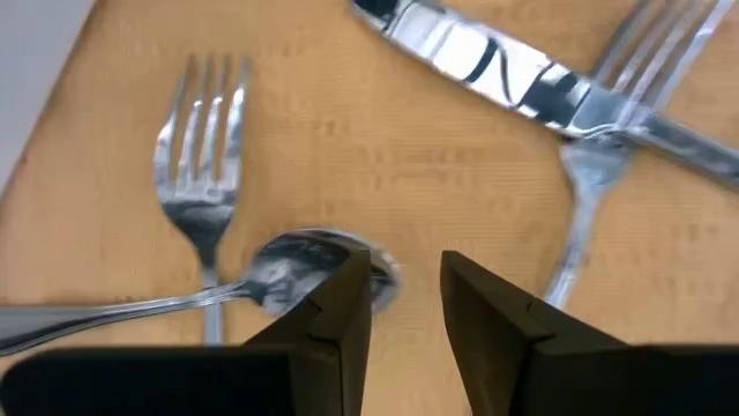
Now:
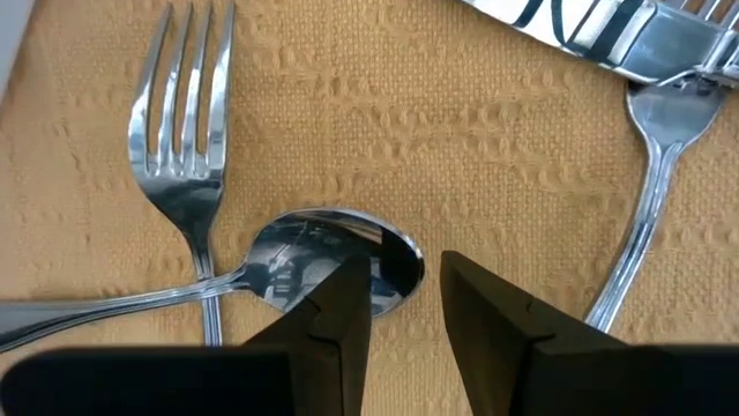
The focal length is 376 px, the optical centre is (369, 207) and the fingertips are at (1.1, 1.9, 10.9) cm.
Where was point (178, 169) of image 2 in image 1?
[195, 190]
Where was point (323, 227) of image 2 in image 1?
[317, 244]
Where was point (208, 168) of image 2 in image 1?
[222, 190]
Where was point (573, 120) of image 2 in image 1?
[520, 164]
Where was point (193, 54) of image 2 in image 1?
[211, 95]
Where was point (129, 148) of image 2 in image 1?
[153, 171]
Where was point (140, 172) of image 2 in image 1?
[161, 192]
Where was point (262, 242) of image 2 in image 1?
[265, 256]
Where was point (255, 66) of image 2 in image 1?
[263, 108]
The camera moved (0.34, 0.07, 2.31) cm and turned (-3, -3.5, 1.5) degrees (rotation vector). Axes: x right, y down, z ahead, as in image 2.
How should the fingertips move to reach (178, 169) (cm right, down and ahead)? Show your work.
Match in image 1: (195, 190)
Lens distortion: small
Corrected for the turn = (195, 190) rotated by (3, 3.5, -1.5) degrees = (221, 175)
Shift in x = 221 - 178 = 43 px
Pixels from centre = 221 - 369 = -148 px
Depth = (focal length · move right - pixels from centre · move ahead) / shift = (376 · 0.34 - (-148) · 2.31) / 43 = (127.84 - (-341.88)) / 43 = 469.72 / 43 = 10.9 cm
Right of the camera = (x - centre x) · depth / focal length = (178 - 369) · 10.9 / 376 = -5.5 cm
Down from the camera = (y - centre y) · depth / focal length = (169 - 207) · 10.9 / 376 = -1.1 cm
Offset = (right, down, depth) - fingertips = (-5.5, -1.1, 10.9) - (1.1, 1.9, 10.9) = (-6.6, -3.0, 0.0) cm
If I closed now, would that point be between the fingertips? no
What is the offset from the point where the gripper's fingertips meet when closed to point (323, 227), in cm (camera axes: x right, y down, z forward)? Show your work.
Match in image 1: (317, 244)
Lens distortion: small
Corrected for the turn = (317, 244) rotated by (3, 3.5, -1.5) degrees = (341, 225)
Shift in x = 341 - 323 = 18 px
Pixels from centre = 341 - 369 = -28 px
Depth = (focal length · move right - pixels from centre · move ahead) / shift = (376 · 0.34 - (-28) · 2.31) / 18 = (127.84 - (-64.68)) / 18 = 192.52 / 18 = 10.7 cm
Right of the camera = (x - centre x) · depth / focal length = (323 - 369) · 10.7 / 376 = -1.3 cm
Down from the camera = (y - centre y) · depth / focal length = (227 - 207) · 10.7 / 376 = 0.6 cm
Offset = (right, down, depth) - fingertips = (-1.3, 0.6, 10.7) - (1.1, 1.9, 10.9) = (-2.4, -1.3, -0.2) cm
If I closed now, would that point be between the fingertips? maybe
